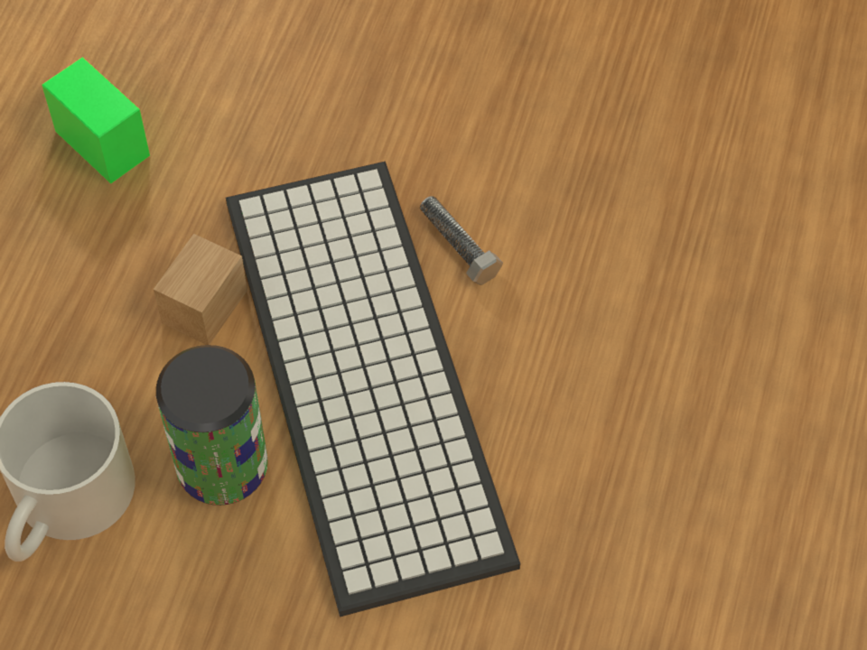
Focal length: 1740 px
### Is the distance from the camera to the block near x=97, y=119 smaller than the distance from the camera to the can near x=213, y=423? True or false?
False.

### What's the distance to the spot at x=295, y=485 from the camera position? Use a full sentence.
The spot at x=295, y=485 appears at a camera distance of 1.25 meters.

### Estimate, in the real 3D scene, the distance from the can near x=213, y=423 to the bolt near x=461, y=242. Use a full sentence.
A string stretched from the can near x=213, y=423 to the bolt near x=461, y=242 would measure 0.29 meters.

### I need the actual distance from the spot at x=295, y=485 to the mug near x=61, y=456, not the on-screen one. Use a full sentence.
The segment joining the spot at x=295, y=485 and the mug near x=61, y=456 has a length of 0.17 meters.

